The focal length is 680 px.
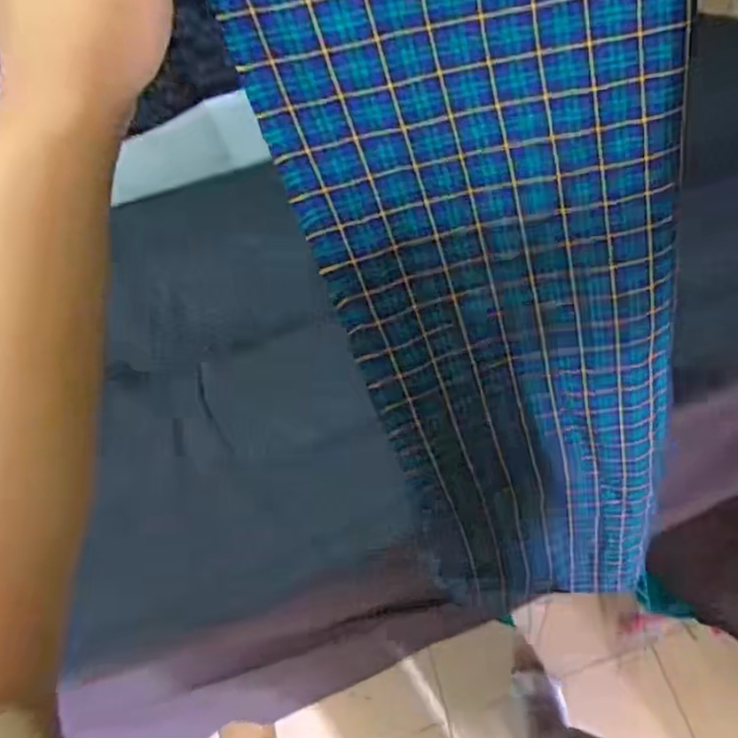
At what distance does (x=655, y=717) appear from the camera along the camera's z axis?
45.56 inches

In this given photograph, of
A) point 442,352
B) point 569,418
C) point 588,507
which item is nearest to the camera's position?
point 442,352

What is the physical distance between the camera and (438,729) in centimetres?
120.2

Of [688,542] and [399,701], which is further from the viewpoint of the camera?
[399,701]

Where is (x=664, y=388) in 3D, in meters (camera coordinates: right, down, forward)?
(0.203, 0.014, 0.434)

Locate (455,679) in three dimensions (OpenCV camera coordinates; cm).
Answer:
(16.4, 56.1, 121.3)

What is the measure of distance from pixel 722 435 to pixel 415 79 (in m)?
0.50

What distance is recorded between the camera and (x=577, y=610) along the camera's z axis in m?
1.28

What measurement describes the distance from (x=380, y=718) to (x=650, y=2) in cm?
124.2

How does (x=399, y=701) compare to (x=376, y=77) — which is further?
(x=399, y=701)

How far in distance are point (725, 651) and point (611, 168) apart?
112.6 centimetres

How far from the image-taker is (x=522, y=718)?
1.14 metres

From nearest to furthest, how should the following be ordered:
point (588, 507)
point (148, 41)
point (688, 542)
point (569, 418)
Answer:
1. point (148, 41)
2. point (569, 418)
3. point (588, 507)
4. point (688, 542)

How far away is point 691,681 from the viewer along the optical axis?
1.14m

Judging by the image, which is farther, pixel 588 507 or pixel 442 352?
pixel 588 507

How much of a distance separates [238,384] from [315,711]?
87.9cm

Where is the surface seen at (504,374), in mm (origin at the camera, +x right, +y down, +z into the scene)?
(88, 4, 420)

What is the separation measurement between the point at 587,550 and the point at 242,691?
663mm

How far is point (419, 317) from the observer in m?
0.38

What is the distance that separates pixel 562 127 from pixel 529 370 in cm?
15.8

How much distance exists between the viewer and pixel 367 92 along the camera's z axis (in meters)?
0.31

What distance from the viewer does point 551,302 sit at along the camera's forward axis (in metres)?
0.38

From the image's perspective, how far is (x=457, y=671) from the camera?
3.985 ft
